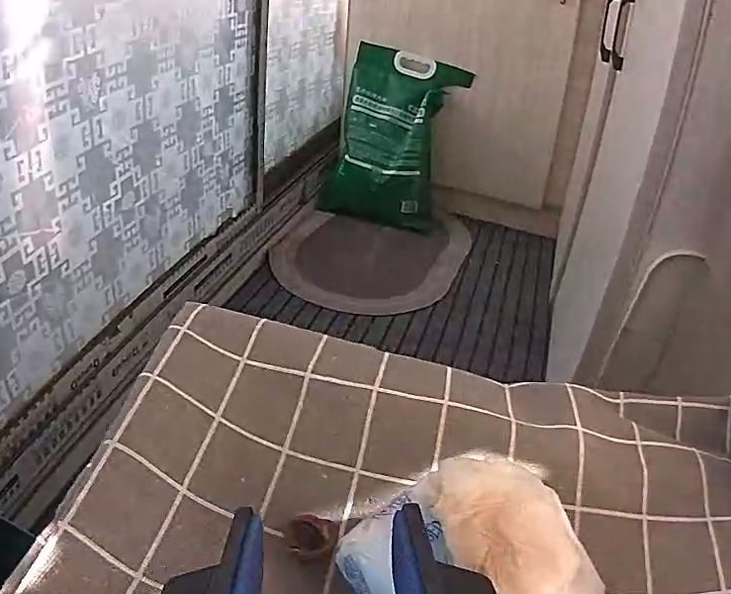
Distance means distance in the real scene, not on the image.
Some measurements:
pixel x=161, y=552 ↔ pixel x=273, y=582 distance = 4.2 centimeters.
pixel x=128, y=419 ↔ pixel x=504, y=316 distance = 102.0 centimeters.
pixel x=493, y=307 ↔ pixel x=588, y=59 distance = 61.7 centimeters.
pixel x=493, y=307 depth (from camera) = 119.9 centimeters.
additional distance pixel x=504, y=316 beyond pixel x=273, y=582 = 97.2 centimeters.
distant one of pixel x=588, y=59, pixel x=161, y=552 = Pixel x=588, y=59.
